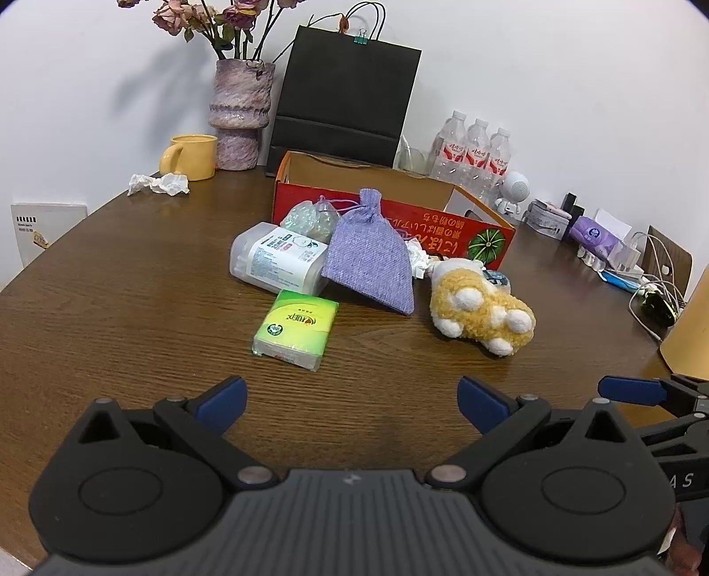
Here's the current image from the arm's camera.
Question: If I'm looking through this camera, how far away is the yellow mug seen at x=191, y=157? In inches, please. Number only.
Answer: 20.0

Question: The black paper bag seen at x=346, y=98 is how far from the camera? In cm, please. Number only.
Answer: 56.7

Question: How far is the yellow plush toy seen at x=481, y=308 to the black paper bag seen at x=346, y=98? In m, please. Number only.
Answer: 0.510

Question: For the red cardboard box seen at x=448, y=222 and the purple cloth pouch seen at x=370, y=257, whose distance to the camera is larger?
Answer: red cardboard box

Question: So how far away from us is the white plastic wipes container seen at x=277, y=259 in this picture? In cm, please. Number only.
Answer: 27.6

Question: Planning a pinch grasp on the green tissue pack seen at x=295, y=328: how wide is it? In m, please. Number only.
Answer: 0.049

